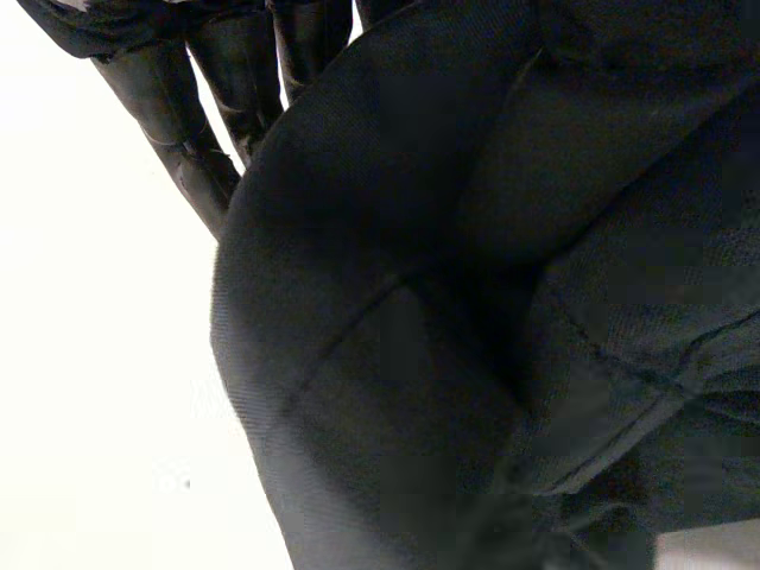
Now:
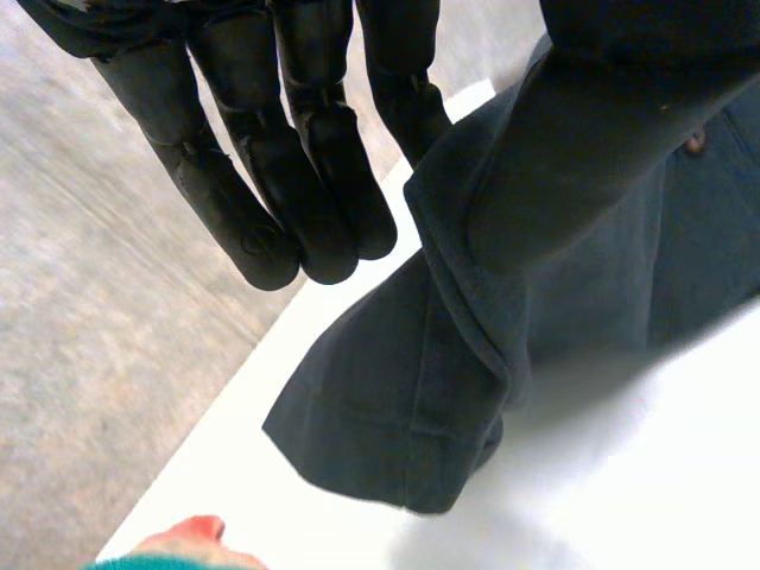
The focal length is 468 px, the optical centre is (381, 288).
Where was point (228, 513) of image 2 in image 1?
out of view
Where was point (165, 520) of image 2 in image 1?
out of view
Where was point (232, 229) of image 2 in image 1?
moved
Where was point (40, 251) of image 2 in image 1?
[147, 269]
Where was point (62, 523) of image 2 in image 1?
out of view
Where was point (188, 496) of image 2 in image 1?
out of view
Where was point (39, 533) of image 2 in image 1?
out of view
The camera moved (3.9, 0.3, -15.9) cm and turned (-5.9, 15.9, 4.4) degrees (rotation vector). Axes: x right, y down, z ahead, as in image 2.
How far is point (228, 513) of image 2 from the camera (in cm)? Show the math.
In image 1: out of view, so can't triangulate
Depth ≈ 47.8 cm
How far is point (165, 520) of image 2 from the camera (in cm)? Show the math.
In image 1: out of view, so can't triangulate
Depth ≈ 55.0 cm
